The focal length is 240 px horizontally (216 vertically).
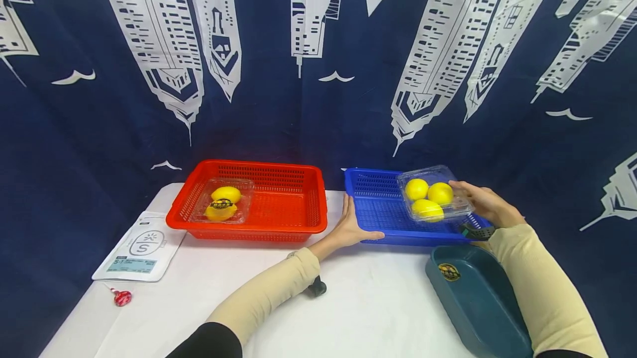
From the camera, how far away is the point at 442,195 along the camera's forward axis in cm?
56.5

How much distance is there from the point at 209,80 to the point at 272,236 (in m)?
0.417

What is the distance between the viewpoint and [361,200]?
74.8 cm

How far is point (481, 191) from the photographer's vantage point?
19.76 inches

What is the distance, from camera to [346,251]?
23.84 inches

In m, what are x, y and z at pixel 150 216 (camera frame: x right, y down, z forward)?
(-0.424, 0.109, 0.621)

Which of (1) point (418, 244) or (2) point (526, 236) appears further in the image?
(1) point (418, 244)

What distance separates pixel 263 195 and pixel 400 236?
0.417m

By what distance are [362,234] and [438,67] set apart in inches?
16.76

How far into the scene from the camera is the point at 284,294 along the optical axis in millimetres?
404

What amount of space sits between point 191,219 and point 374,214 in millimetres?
496

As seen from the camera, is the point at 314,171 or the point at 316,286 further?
the point at 314,171

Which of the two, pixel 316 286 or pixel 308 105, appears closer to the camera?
pixel 316 286

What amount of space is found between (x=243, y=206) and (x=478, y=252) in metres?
0.612

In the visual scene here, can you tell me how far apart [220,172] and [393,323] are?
1.955 feet

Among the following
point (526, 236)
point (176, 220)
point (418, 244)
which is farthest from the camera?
point (418, 244)

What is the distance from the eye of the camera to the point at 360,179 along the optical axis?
2.451 ft

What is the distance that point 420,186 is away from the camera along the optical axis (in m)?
0.609

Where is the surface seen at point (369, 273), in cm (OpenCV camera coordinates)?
(13.8, 24.8, 56.4)

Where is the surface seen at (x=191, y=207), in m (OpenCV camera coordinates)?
(-0.295, 0.075, 0.577)

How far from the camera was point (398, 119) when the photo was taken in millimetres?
607

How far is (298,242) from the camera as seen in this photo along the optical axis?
591mm

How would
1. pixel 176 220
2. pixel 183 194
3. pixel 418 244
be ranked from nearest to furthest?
pixel 176 220 < pixel 183 194 < pixel 418 244
